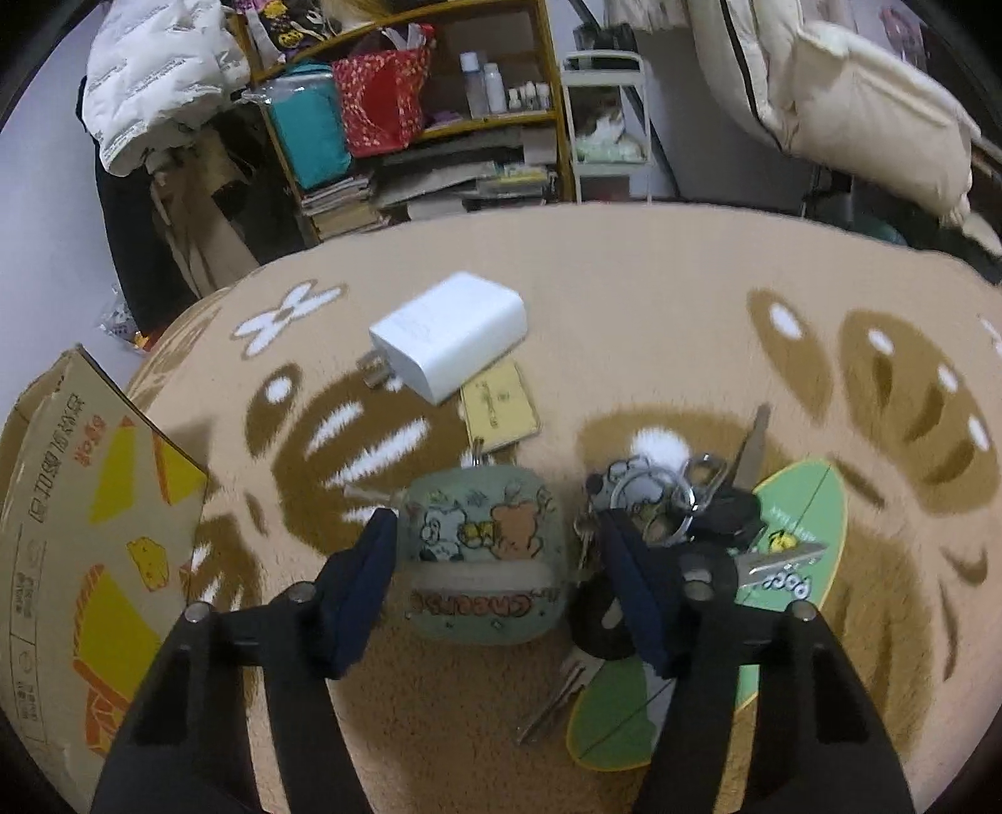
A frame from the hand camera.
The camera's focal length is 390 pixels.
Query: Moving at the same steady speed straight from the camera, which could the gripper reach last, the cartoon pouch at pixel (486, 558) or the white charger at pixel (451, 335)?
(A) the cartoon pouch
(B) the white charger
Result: B
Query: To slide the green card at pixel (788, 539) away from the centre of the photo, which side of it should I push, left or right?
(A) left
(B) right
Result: A
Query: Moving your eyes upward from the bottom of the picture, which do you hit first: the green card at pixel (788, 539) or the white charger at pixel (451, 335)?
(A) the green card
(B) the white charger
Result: A
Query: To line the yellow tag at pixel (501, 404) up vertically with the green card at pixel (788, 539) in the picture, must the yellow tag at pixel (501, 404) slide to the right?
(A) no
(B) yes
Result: B
